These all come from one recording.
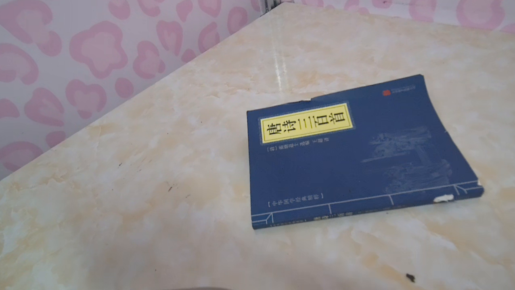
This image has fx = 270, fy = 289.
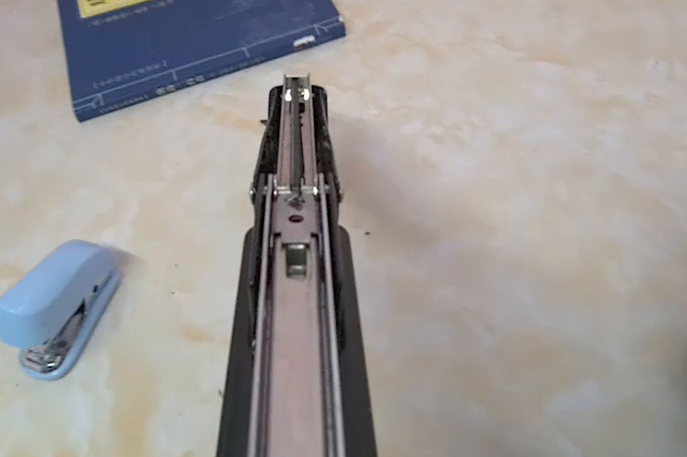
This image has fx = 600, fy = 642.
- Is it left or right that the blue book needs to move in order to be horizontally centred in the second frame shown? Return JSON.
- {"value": "right"}
